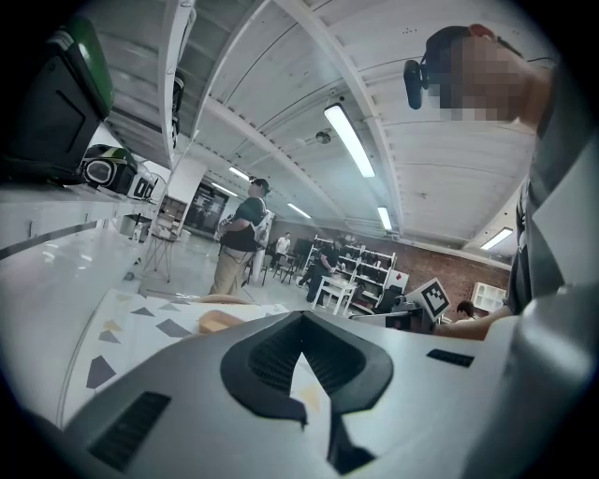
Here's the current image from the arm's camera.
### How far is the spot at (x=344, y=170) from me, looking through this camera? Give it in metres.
2.56

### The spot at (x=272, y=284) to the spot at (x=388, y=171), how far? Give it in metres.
3.46

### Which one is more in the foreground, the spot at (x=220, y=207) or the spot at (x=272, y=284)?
spot at (x=272, y=284)

